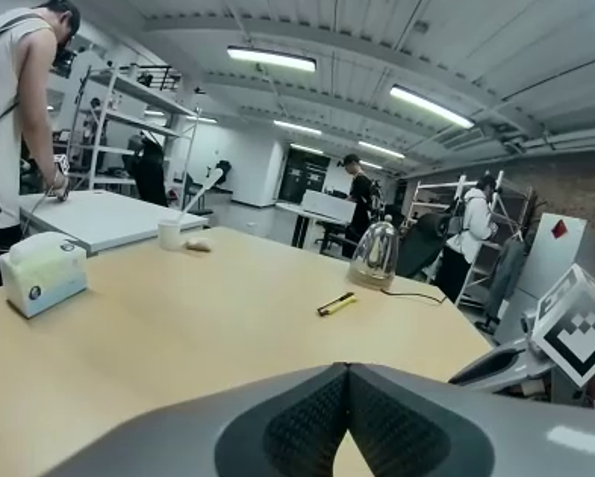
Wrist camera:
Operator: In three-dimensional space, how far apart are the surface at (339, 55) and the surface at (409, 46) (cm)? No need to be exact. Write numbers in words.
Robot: Ninety-four centimetres.
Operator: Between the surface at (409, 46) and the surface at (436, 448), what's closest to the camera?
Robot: The surface at (436, 448).
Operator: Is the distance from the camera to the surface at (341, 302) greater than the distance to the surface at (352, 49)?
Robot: No.
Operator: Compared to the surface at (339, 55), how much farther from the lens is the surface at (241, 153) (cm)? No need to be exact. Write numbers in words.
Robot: Two hundred fifty-eight centimetres.
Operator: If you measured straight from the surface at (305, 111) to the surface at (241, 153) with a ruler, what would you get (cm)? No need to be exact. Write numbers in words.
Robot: One hundred sixty-nine centimetres.
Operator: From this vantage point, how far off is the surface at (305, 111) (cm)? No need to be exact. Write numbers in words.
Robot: Four hundred forty-seven centimetres.
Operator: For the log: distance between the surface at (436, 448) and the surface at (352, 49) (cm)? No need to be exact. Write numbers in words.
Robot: Three hundred six centimetres.
